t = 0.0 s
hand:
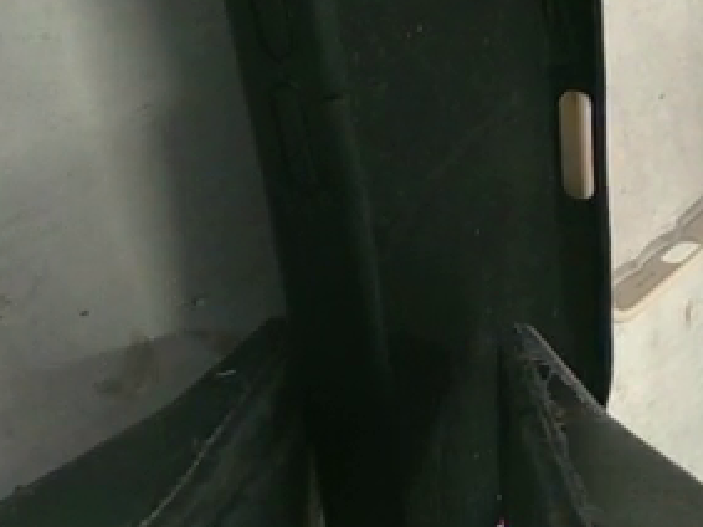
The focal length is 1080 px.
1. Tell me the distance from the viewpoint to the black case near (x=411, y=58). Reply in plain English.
It's about 12.6 cm away.
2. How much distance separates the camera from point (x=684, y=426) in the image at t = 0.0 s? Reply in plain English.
I'd estimate 25.9 cm.
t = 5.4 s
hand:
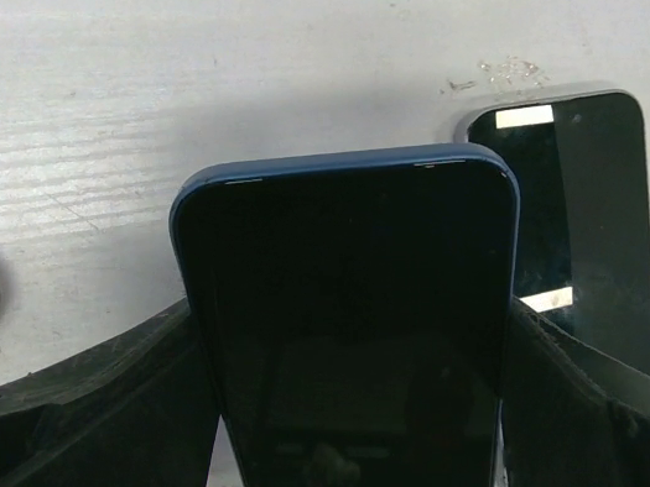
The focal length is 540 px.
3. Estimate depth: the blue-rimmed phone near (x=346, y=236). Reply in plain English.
The blue-rimmed phone near (x=346, y=236) sits about 10.7 cm away.
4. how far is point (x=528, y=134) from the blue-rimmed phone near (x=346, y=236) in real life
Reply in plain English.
Close to 9.4 cm.
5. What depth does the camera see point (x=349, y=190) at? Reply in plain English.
It's 10.4 cm away.
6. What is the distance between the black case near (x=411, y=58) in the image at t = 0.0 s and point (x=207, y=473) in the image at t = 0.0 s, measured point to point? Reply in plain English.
They're about 5.6 cm apart.
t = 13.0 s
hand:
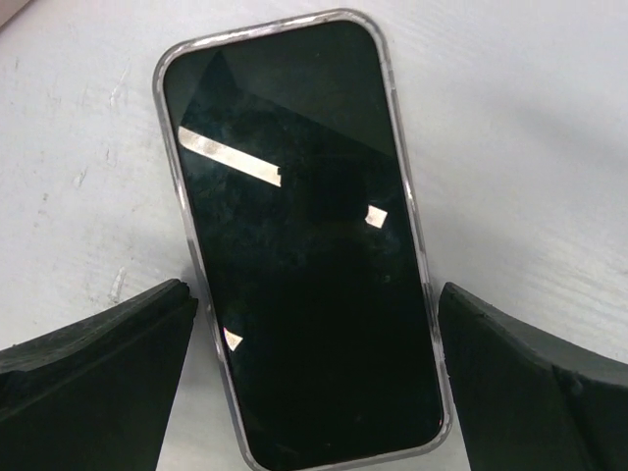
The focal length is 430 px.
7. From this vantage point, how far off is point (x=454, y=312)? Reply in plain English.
It's roughly 12.4 cm from the lens.
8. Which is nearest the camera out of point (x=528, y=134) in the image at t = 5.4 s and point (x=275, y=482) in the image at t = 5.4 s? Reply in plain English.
It's point (x=275, y=482) in the image at t = 5.4 s.
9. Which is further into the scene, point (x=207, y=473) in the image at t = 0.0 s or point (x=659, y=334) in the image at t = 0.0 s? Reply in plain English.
My answer is point (x=659, y=334) in the image at t = 0.0 s.
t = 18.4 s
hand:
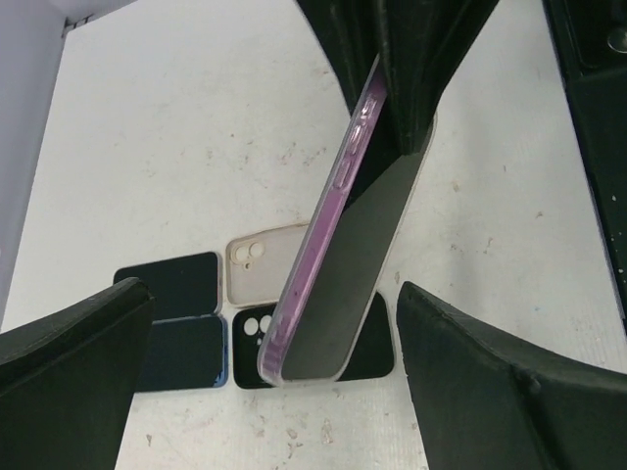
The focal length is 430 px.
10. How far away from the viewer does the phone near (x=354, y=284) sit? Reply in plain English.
Approximately 19.3 cm.
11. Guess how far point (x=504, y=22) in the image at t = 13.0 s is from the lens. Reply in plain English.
About 13.9 cm.
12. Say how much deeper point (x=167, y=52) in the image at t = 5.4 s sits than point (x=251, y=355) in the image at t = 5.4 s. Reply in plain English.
About 3.4 cm further away.
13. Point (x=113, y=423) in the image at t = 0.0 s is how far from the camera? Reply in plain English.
About 13.6 cm.
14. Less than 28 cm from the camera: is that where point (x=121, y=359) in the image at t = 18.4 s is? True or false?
True
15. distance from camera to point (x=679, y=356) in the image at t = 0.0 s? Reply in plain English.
Estimated at 24.7 cm.
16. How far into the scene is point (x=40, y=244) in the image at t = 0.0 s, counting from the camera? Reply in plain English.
It's roughly 12.3 cm from the lens.
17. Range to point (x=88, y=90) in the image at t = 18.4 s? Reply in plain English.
64.8 cm or so.
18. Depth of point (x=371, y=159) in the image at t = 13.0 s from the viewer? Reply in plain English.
14.3 cm, roughly.
